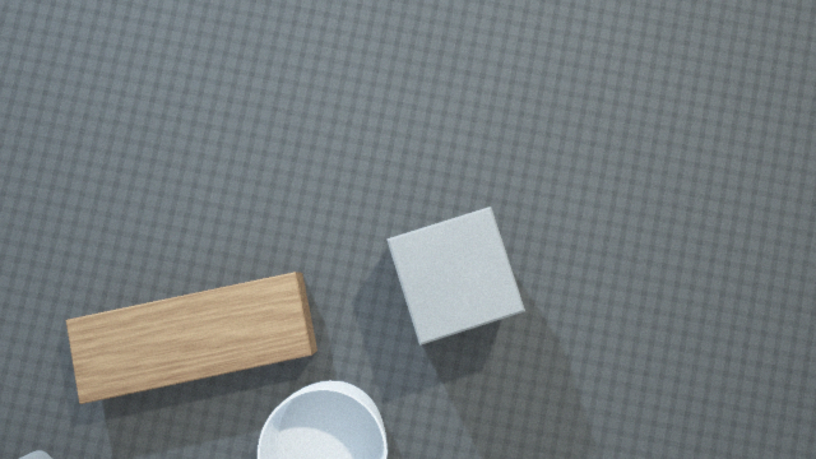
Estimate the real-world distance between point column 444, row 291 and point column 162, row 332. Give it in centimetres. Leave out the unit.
15.7
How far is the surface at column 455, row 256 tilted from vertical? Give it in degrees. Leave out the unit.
90
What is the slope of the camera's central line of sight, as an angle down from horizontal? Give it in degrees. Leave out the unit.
85
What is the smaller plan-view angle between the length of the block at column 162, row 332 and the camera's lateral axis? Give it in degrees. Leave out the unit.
12
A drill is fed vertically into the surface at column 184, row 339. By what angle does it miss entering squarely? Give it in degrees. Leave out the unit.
0
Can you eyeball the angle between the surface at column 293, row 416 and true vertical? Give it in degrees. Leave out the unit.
90
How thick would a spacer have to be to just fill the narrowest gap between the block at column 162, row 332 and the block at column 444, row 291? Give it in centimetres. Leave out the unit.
5.4
